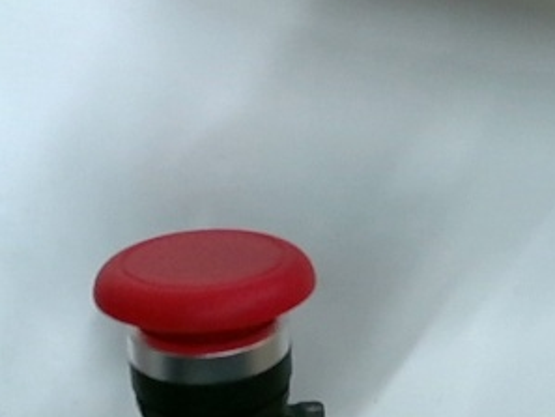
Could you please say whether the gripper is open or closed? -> I can't tell whether the gripper is open or closed, because its fingers aren't clearly visible in the photo.
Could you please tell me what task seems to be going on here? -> It looks as though the task may be to press the push button, though no pressing is visible in the photo.
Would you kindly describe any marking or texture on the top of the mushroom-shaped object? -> Its top looks plain and matte, with a faint rounded outline set in from the rim.
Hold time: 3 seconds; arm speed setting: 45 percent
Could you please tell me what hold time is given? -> The hold time given is 3 seconds.
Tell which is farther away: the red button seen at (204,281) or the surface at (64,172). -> surface at (64,172)
